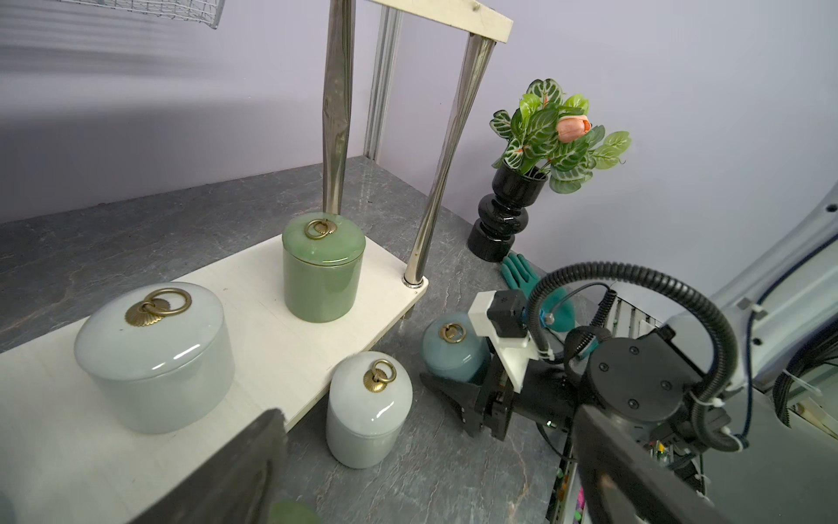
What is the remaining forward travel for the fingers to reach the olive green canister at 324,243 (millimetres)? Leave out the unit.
194
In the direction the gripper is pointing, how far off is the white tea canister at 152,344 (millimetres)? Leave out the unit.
77
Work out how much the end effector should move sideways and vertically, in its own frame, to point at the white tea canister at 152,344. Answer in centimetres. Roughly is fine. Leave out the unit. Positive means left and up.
[17, -4]
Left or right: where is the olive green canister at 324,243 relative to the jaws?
left
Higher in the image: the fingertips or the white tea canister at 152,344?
the white tea canister at 152,344
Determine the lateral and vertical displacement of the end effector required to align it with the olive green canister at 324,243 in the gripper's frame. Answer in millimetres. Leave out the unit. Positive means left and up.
[94, -26]
